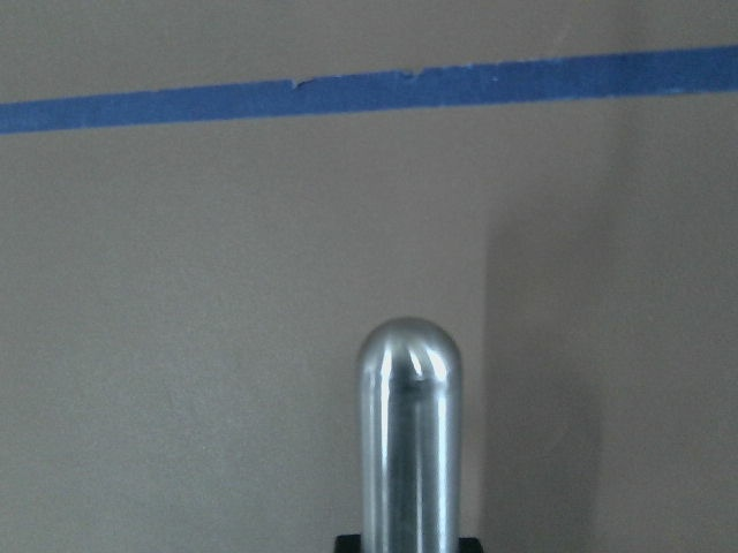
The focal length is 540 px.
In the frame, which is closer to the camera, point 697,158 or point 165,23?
point 697,158

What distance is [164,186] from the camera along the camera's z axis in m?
0.186

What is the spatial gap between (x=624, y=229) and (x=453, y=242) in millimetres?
49

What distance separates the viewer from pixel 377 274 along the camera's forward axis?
17.4 centimetres

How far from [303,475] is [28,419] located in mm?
119

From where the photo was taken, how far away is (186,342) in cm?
19.3

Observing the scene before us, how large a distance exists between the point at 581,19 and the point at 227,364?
155 millimetres

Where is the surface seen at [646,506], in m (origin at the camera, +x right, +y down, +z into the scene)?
(0.087, 0.071, 0.168)

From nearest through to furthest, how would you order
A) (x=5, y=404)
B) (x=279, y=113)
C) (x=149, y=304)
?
(x=279, y=113), (x=149, y=304), (x=5, y=404)

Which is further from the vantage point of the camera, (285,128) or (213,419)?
(213,419)

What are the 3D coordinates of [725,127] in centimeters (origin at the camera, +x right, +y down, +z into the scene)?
(9.6, -4.1, 14.4)

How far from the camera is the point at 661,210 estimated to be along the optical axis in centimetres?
15.1

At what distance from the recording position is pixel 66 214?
197 mm

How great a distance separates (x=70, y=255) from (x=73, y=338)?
3.2 centimetres

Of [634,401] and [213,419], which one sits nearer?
[634,401]

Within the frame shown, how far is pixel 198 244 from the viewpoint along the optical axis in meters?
0.186

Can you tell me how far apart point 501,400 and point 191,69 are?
148mm

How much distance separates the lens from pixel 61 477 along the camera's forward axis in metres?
0.218

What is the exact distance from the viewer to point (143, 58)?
180 mm

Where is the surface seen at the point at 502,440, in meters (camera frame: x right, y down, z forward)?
(0.043, 0.052, 0.174)

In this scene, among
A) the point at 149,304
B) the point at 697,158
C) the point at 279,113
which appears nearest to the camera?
the point at 697,158

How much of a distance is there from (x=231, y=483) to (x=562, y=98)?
17.1 cm

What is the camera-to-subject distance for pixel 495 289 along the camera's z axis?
0.166m
